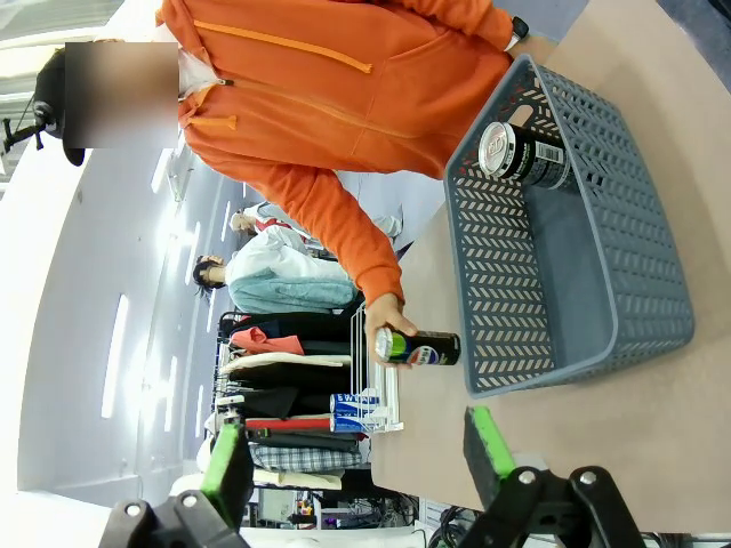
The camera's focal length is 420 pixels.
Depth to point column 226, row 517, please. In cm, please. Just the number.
9.8
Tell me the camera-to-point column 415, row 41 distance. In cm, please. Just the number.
52.8
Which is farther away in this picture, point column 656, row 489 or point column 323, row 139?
point column 323, row 139
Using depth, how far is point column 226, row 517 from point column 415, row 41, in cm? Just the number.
61.1
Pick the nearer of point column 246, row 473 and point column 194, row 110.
point column 246, row 473
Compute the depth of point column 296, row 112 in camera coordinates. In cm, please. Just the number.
59.9
